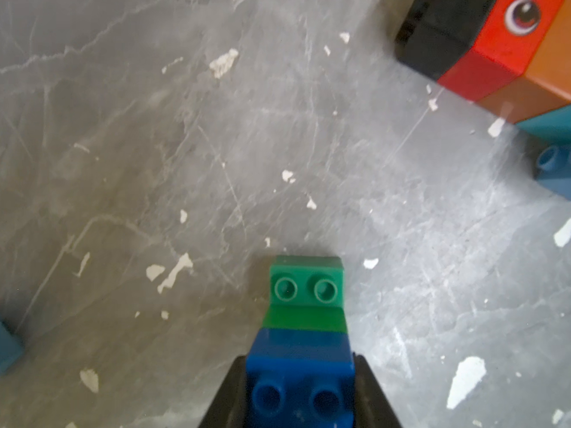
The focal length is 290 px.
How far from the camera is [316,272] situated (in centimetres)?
11.7

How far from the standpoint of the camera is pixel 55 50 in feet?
0.479

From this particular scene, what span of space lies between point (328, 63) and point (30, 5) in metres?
0.153

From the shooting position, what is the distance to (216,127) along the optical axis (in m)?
0.140

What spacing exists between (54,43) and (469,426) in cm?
26.8

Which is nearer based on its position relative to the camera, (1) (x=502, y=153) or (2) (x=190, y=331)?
(1) (x=502, y=153)

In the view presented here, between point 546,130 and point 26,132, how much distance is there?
24.3 centimetres

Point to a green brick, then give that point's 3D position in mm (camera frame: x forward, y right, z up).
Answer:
[306,290], at (117, 9, -29)

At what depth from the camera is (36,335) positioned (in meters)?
0.157

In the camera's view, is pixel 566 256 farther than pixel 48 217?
No

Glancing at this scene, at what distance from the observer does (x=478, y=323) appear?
132 millimetres

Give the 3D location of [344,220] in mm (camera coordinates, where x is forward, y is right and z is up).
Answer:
(136, 28, -3)

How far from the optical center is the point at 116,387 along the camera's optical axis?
0.504 feet

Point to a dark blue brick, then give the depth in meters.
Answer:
[299,406], 0.081 meters

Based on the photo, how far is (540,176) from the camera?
4.83 inches

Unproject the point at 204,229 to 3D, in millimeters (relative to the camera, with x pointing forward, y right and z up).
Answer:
(143, -40, -7)

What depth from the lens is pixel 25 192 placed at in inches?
6.00

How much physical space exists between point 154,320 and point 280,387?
0.095 meters

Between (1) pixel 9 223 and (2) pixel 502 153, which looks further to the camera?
(1) pixel 9 223
